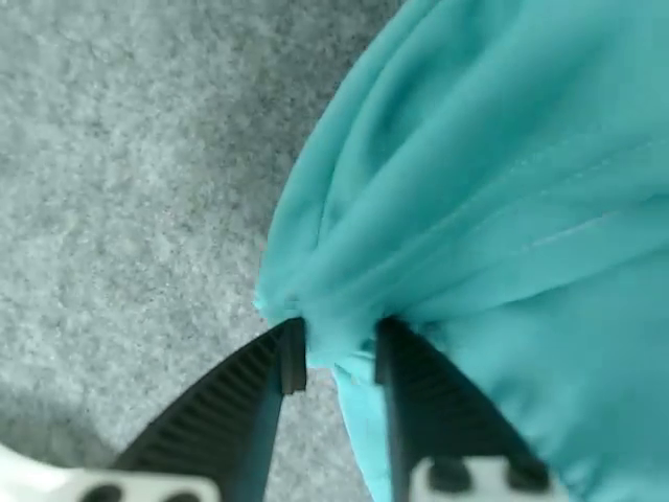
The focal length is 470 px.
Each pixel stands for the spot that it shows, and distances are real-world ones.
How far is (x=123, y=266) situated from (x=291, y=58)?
8.1 cm

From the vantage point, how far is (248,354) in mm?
113

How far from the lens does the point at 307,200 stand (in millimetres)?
122

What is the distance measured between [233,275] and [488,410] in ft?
0.275

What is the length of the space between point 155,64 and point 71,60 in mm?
24

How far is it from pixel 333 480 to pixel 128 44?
0.147m

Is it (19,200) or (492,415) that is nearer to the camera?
(492,415)

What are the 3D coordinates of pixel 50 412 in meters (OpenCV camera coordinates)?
(-0.100, 0.057, 0.168)

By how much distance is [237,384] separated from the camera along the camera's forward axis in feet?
0.336

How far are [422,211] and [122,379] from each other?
0.115 metres

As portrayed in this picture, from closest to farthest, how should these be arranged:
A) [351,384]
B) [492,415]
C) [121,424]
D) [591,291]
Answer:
[492,415], [591,291], [351,384], [121,424]

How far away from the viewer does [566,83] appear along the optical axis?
10.1 centimetres

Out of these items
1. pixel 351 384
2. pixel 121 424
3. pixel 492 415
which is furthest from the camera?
pixel 121 424

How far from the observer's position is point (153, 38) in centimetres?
12.4

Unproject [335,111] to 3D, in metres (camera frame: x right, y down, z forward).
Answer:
(0.000, -0.034, 0.114)

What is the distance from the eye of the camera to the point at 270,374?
107mm

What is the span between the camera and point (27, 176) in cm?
14.2

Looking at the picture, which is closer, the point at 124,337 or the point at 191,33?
the point at 191,33

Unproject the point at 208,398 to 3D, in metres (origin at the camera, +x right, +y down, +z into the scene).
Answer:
(-0.026, 0.030, 0.098)

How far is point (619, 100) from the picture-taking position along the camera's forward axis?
0.329ft

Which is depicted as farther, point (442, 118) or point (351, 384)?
point (351, 384)

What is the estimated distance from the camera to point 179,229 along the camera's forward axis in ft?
0.464

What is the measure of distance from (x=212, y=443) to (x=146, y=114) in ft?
0.295
